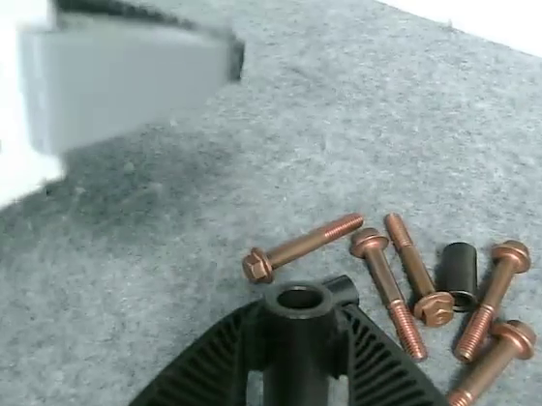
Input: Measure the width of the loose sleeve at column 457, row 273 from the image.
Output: It measures about 2.2 cm.
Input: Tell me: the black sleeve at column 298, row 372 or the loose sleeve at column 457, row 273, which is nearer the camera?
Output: The black sleeve is nearer the lens.
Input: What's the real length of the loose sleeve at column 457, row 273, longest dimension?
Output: I make the loose sleeve at column 457, row 273 about 3.6 cm.
